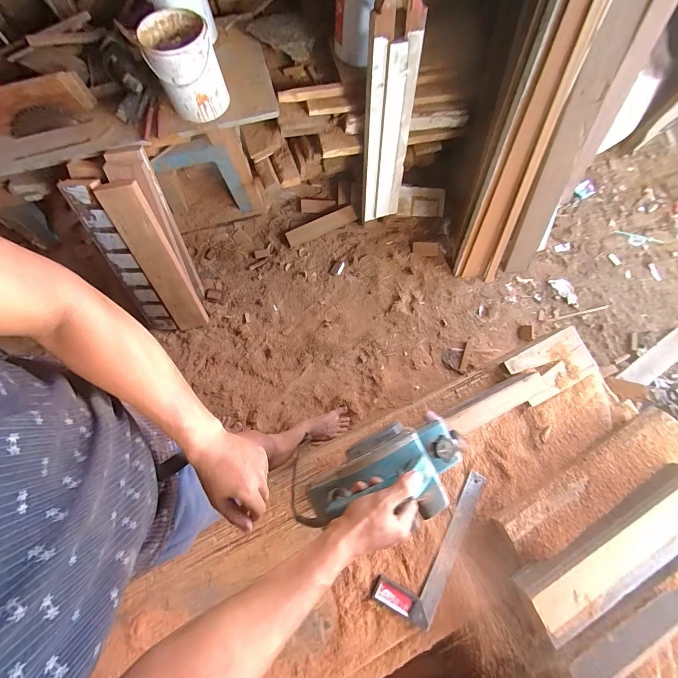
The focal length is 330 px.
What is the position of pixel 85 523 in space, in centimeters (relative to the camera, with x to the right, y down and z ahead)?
(-20.5, 14.9, 27.0)

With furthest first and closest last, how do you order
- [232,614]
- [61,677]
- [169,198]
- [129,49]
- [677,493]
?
[169,198]
[129,49]
[677,493]
[232,614]
[61,677]

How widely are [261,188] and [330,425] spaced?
40.01 inches

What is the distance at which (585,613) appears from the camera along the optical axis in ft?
1.906

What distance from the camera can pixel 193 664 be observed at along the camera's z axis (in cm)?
30.7

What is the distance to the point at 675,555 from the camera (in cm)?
62.5

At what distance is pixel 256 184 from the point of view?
1362 mm

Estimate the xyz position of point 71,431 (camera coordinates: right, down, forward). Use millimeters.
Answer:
(-246, 85, 308)

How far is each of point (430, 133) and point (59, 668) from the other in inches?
59.20

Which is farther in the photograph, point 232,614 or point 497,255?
point 497,255

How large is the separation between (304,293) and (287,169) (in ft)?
1.587

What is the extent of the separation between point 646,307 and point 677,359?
244mm

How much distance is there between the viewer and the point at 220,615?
1.127 ft

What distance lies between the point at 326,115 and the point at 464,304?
908 mm

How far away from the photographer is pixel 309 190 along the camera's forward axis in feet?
4.989

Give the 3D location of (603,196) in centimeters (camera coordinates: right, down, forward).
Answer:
(124.9, -67.5, 157.9)

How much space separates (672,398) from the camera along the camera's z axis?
1.335 meters

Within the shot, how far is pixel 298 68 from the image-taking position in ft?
3.754

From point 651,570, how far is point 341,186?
60.25 inches

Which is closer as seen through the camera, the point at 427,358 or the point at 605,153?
the point at 427,358

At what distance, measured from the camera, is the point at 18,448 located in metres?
0.235

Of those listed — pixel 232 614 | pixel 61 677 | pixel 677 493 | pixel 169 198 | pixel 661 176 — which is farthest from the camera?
pixel 661 176

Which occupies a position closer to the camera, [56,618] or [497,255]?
[56,618]
